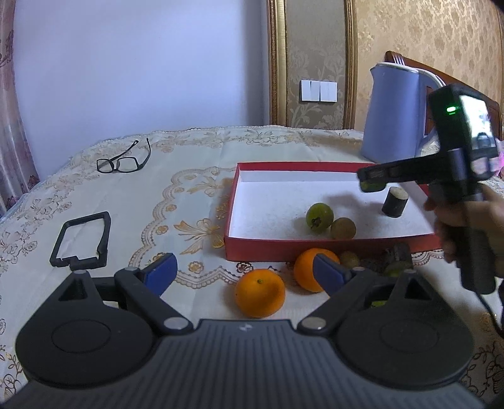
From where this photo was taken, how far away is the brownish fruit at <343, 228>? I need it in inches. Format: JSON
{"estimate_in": 9.8}
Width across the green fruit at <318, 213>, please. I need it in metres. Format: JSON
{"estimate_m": 0.033}
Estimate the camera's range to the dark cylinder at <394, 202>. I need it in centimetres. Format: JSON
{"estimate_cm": 28.3}
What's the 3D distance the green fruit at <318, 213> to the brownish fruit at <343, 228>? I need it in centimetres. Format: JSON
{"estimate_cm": 3.4}
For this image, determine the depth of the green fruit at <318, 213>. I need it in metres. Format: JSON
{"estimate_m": 0.263}
